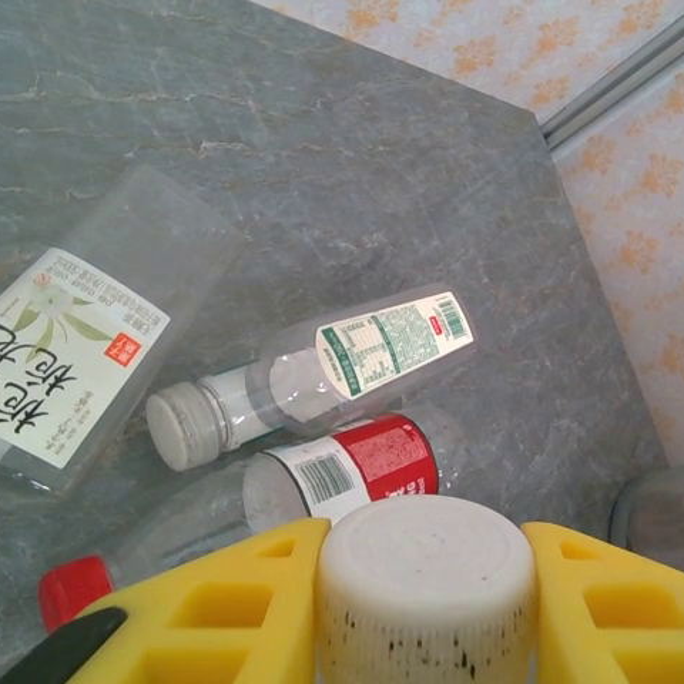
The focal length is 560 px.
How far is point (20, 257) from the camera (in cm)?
27.5
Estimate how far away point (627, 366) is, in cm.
64.7
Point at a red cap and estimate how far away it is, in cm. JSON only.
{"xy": [77, 583], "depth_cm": 20.6}
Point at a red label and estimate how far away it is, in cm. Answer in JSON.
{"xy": [391, 455], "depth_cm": 30.7}
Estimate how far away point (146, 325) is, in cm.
25.2
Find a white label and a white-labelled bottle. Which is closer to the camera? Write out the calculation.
White label: pixel (59, 342), depth ≈ 22.7 cm
White-labelled bottle: pixel (334, 369), depth ≈ 29.8 cm
Depths: 22.7 < 29.8
Answer: white label
